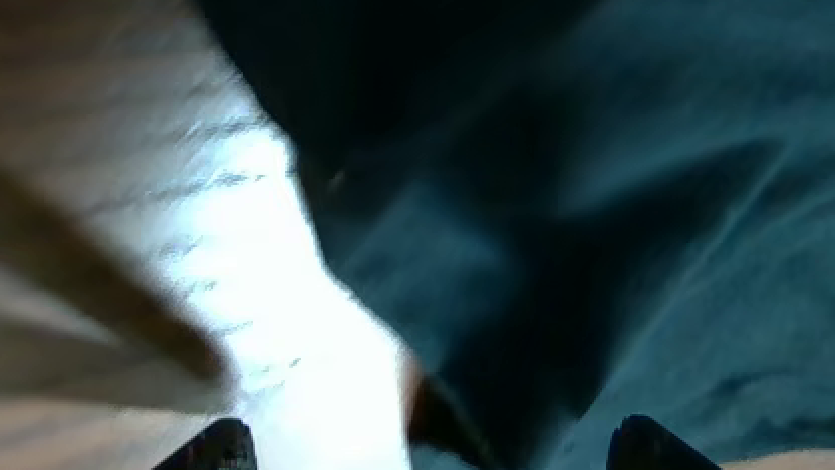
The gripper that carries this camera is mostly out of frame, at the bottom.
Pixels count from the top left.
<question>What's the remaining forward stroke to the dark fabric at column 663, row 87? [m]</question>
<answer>The dark fabric at column 663, row 87 is 0.020 m ahead.</answer>
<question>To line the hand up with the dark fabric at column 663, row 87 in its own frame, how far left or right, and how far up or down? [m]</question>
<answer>Move 0.033 m to the right and 0.049 m up.</answer>
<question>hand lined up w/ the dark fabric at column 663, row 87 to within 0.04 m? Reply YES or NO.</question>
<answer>NO</answer>
